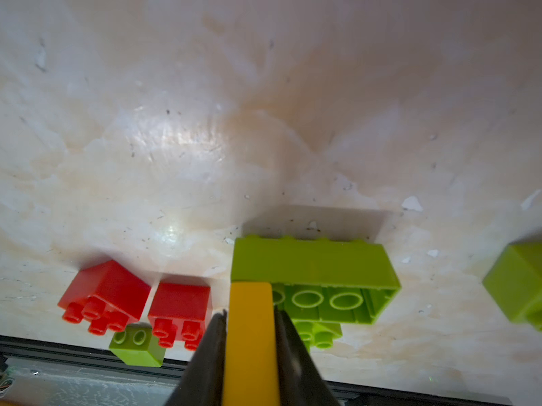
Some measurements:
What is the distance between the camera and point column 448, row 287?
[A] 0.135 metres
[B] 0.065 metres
[A]
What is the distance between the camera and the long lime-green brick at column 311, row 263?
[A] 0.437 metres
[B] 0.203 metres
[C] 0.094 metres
[C]
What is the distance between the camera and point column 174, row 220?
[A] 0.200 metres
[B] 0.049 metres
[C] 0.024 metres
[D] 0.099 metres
[D]
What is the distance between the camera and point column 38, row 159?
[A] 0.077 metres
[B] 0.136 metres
[A]
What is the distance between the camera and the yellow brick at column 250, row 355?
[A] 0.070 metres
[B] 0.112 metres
[A]
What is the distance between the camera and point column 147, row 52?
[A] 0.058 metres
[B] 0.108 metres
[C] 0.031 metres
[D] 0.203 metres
[A]
